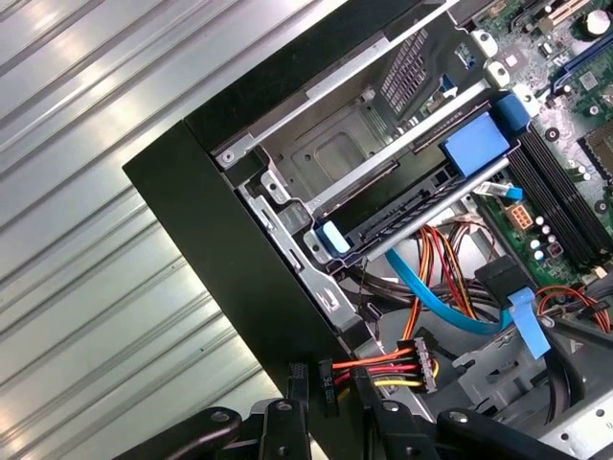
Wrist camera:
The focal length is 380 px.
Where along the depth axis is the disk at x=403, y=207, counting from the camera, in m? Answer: 0.187 meters, roughly.
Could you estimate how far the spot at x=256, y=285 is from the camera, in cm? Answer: Approximately 16.9 centimeters.
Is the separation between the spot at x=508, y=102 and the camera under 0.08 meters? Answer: nope
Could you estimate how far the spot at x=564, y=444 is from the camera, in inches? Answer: That's 7.0 inches.
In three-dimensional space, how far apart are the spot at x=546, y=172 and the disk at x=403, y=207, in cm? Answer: Around 20.1 centimeters.
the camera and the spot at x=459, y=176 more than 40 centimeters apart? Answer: nope
